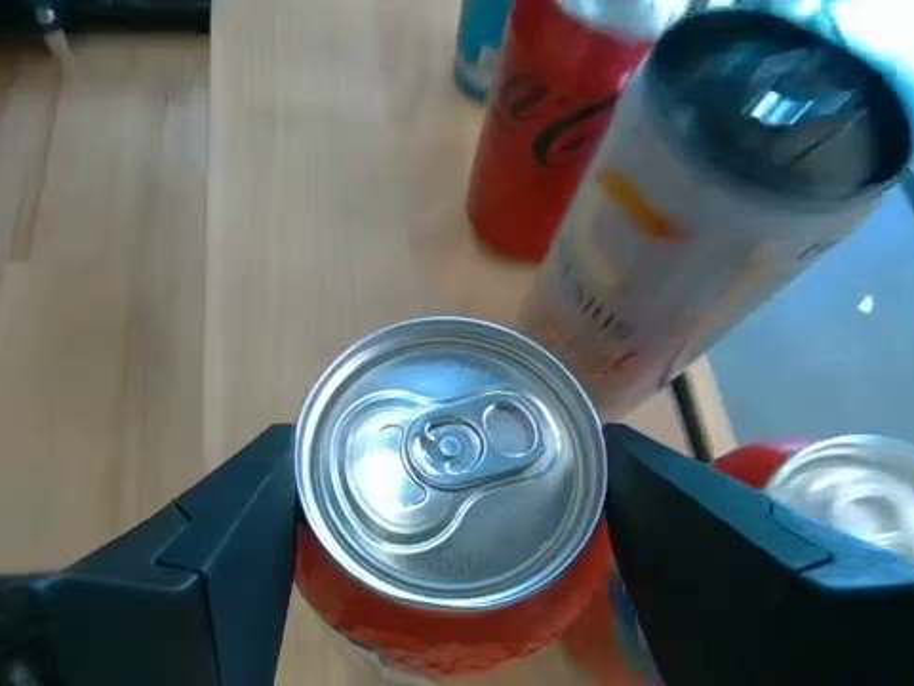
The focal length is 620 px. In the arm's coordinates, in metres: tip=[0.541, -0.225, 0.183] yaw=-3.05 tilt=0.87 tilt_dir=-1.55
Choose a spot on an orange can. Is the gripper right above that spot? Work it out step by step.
Orange can: pixel (454, 500)
Where the gripper would land: (464, 449)
Error right in the image ~ -0.004 m
Error up in the image ~ -0.012 m
Image right, in the arm's axes = (cos(yaw), sin(yaw)) = (cos(-3.05), sin(-3.05)) = (-0.996, -0.091)
Image up, in the arm's axes = (-sin(yaw), cos(yaw)) = (0.091, -0.996)
Move = error right * image right + error up * image up = -0.004 * (-0.996, -0.091) + (-0.012) * (0.091, -0.996) = (0.003, 0.012) m
Goal = tip + move = (0.541, -0.225) + (0.003, 0.012) = (0.544, -0.213) m
Length of the move = sqrt(0.003**2 + 0.012**2) = 0.012 m
Lined up (within 0.02 m)? 0.012 < 0.02, so yes
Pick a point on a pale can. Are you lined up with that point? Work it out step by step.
Pale can: pixel (697, 191)
Where the gripper would land: (464, 449)
Error right in the image ~ 0.046 m
Error up in the image ~ 0.048 m
Image right, in the arm's axes = (cos(yaw), sin(yaw)) = (cos(-3.05), sin(-3.05)) = (-0.996, -0.091)
Image up, in the arm's axes = (-sin(yaw), cos(yaw)) = (0.091, -0.996)
Move = error right * image right + error up * image up = 0.046 * (-0.996, -0.091) + 0.048 * (0.091, -0.996) = (-0.041, -0.052) m
Goal = tip + move = (0.541, -0.225) + (-0.041, -0.052) = (0.500, -0.277) m
Length of the move = sqrt((-0.041)**2 + (-0.052)**2) = 0.066 m
Lined up (within 0.02 m)? 0.066 >= 0.02, so no
